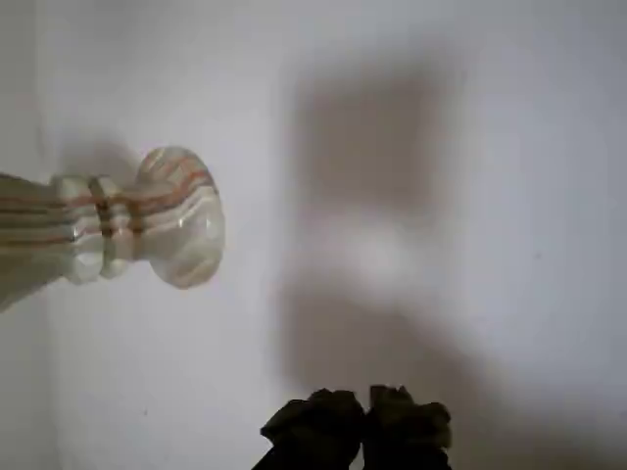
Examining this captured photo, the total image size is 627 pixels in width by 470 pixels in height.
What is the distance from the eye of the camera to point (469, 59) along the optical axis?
7.5 centimetres

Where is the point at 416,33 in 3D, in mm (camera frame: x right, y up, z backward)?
(31, 53, -81)

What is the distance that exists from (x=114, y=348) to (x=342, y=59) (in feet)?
0.743

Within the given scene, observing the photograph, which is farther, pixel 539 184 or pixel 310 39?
pixel 310 39

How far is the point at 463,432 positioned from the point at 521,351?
2.9cm

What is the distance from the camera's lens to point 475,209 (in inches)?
3.14

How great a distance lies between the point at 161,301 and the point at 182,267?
0.051 metres

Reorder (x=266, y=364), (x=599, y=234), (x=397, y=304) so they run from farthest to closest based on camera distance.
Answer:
(x=266, y=364) → (x=397, y=304) → (x=599, y=234)

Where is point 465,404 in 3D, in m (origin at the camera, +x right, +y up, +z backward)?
(0.047, -0.039, -0.090)

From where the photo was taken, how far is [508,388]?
0.082 metres

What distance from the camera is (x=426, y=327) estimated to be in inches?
3.65

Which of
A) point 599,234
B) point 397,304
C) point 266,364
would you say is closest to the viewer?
point 599,234

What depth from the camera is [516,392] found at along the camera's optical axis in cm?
8.2

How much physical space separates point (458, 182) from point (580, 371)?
4.9 cm

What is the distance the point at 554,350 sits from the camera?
7.5cm

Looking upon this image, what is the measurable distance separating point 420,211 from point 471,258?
0.66 inches

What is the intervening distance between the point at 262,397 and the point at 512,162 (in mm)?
122

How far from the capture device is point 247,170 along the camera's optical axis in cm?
12.5

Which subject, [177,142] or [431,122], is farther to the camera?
[177,142]

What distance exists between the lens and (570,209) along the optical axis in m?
0.069

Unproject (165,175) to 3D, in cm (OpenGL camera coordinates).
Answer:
(-5.0, 3.3, -13.9)

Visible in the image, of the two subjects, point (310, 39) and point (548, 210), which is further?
point (310, 39)

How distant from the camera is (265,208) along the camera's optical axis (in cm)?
12.2
